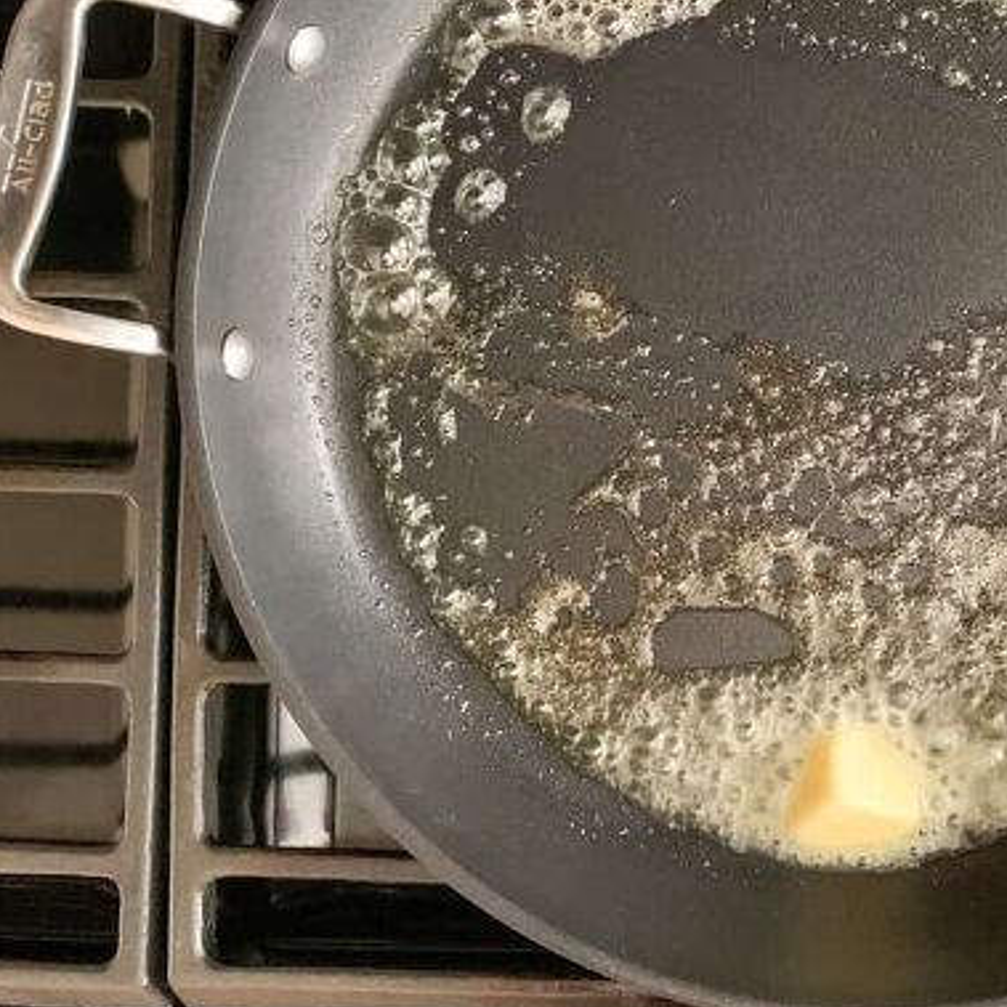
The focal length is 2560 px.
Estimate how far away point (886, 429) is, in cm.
65.6
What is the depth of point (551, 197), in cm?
65.7
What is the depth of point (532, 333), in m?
0.66
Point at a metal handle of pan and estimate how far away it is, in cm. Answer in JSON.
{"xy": [46, 147], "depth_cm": 55.9}
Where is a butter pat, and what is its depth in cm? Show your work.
Pixel: (854, 793)
Edge pixels: (787, 827), (915, 761)
Size in the image = √((915 − 787)² + (827 − 761)²) = 144 px
Physical size ≈ 3.6 cm
Depth = focal length × physical size / size in the image = 2560 × 3.6 / 144 = 64.0 cm
